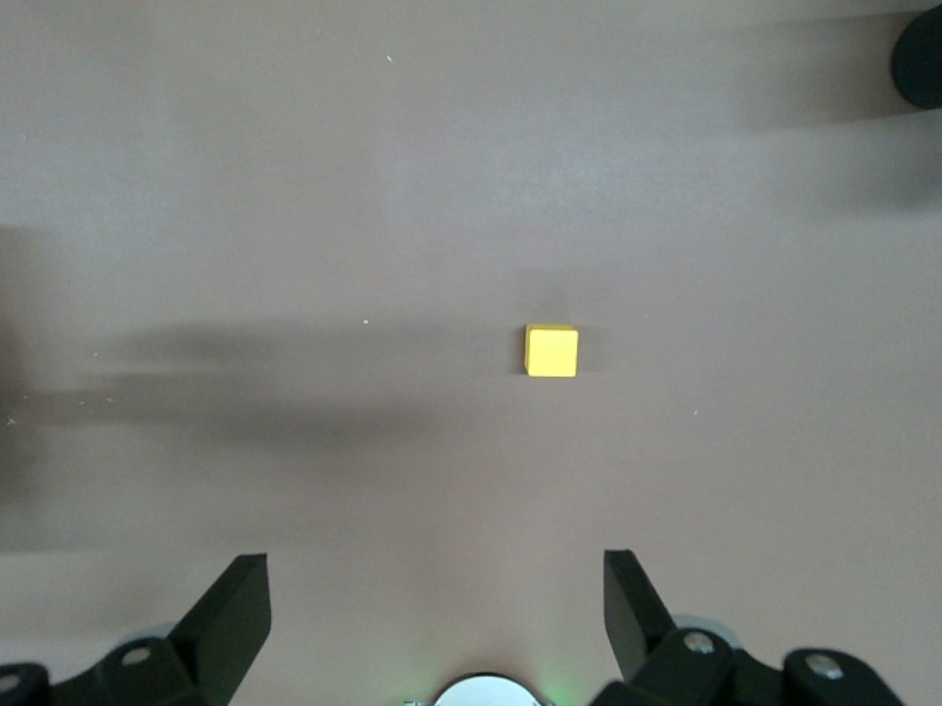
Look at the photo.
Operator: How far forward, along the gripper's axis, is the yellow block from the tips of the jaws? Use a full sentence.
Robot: For the fingertips to be even with the yellow block, the arm must advance 43.4 cm.
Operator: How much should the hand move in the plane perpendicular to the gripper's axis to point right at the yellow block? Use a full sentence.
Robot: Lining up the fingers on the yellow block means moving them 9.5 cm to the right and 0.8 cm up.
